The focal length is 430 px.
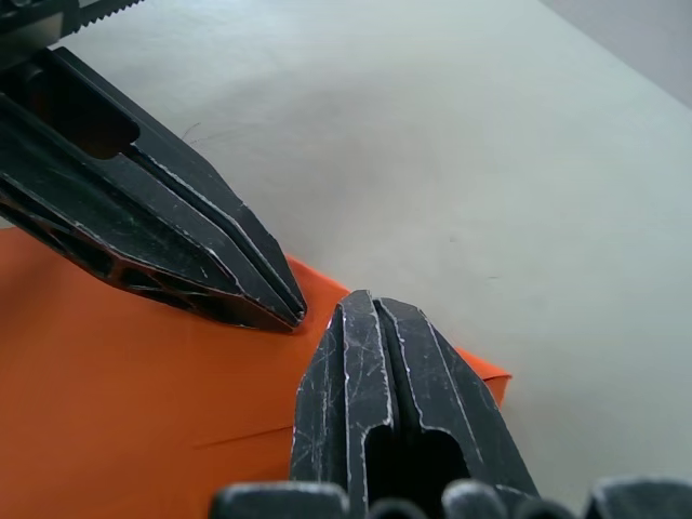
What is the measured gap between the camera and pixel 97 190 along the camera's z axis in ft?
0.265

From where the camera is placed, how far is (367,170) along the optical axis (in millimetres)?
144

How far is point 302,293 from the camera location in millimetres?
105

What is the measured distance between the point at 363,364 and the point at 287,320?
0.035 meters

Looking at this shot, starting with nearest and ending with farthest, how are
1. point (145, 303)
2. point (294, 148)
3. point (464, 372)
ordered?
1. point (464, 372)
2. point (145, 303)
3. point (294, 148)

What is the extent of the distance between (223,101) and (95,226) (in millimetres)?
92

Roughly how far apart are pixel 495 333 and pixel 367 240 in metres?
0.045

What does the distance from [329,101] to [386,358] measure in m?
0.120

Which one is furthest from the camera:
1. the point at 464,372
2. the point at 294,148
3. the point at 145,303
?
the point at 294,148

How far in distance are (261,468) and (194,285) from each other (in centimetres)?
4.0

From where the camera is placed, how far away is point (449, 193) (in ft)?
0.466

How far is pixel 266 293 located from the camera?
0.307ft

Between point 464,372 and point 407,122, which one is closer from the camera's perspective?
point 464,372

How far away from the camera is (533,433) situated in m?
0.099

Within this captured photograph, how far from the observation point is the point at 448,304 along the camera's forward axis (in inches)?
4.65

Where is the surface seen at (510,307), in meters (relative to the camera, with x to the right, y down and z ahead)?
(0.046, 0.015, 0.119)

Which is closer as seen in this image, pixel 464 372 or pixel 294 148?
pixel 464 372

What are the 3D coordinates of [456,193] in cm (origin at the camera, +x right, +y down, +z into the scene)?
(3.7, -2.1, 14.2)

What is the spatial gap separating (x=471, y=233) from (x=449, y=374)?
0.248 feet

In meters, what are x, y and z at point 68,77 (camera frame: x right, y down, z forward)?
(-0.059, -0.038, 0.088)

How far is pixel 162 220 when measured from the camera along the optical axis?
0.083m

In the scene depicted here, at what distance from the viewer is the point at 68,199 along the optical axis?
7.7 centimetres

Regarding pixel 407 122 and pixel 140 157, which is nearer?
pixel 140 157
